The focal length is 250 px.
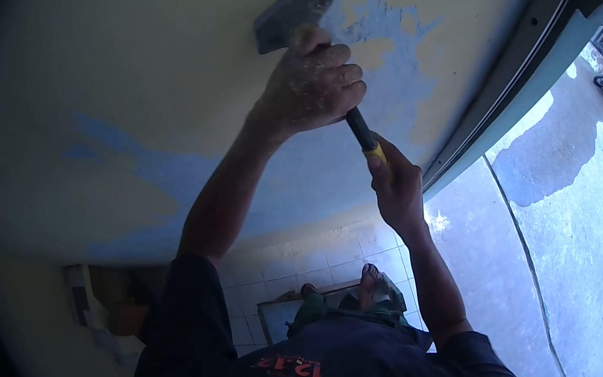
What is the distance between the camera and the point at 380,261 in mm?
2082

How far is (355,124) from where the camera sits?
26.1 cm

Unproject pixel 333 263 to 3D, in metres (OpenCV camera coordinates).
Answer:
(0.265, 0.670, 2.139)

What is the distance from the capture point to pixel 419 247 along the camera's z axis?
316 millimetres

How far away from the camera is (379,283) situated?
1.372 metres

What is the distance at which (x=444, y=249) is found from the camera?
6.562ft

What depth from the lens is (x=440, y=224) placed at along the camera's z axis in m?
2.049

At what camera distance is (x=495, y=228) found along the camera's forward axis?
6.302 ft

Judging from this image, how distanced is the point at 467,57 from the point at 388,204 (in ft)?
0.932

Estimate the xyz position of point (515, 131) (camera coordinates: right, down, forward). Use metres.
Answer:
(2.758, -0.697, 2.278)

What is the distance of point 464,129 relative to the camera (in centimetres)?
53.8

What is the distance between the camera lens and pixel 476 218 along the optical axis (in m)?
2.005

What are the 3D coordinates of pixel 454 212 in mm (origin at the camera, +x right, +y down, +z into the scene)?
(1469, 262, 2081)

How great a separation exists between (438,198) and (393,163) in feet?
7.355

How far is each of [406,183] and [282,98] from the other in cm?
18.3

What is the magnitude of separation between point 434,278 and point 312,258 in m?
1.954
